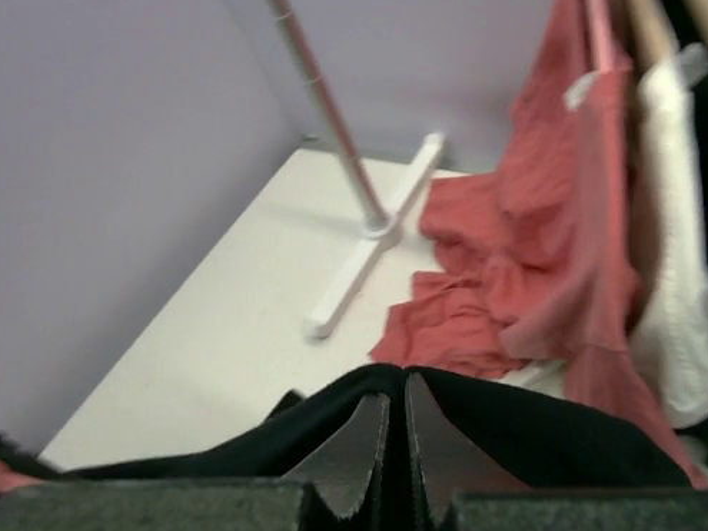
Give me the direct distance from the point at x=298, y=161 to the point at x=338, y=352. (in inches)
approx 16.8 inches
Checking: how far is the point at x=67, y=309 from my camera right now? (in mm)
It's 814 millimetres away.
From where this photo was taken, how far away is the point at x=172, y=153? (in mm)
About 891 millimetres from the camera.
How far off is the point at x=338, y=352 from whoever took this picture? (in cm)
Somewhere near 69.5 centimetres.
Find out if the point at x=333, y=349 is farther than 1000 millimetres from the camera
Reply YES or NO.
NO
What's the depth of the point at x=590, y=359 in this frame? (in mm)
Somewhere near 302 millimetres.
